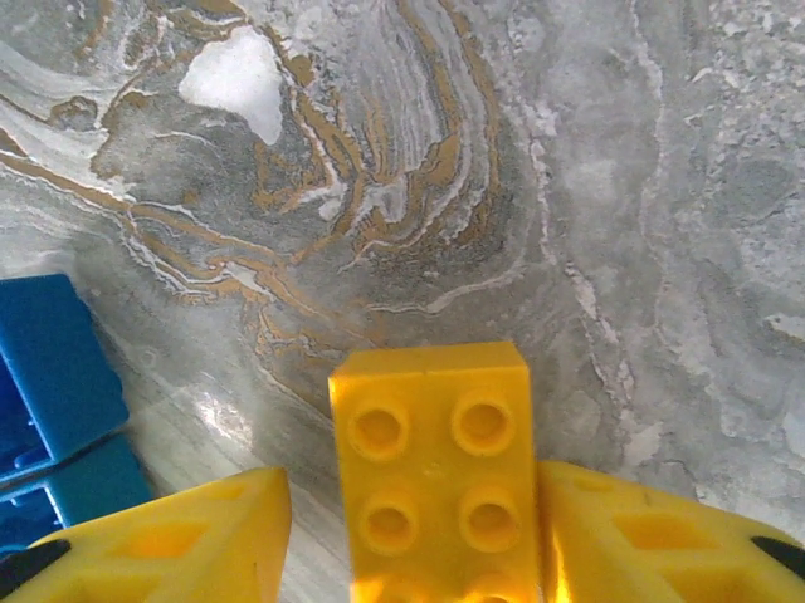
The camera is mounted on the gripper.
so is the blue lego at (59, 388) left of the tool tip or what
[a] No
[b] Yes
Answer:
[b] Yes
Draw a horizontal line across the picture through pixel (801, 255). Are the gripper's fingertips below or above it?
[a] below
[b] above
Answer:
[a] below
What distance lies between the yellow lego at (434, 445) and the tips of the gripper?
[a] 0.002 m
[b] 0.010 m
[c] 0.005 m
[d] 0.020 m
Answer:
[d] 0.020 m
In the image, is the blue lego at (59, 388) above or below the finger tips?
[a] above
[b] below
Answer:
[a] above
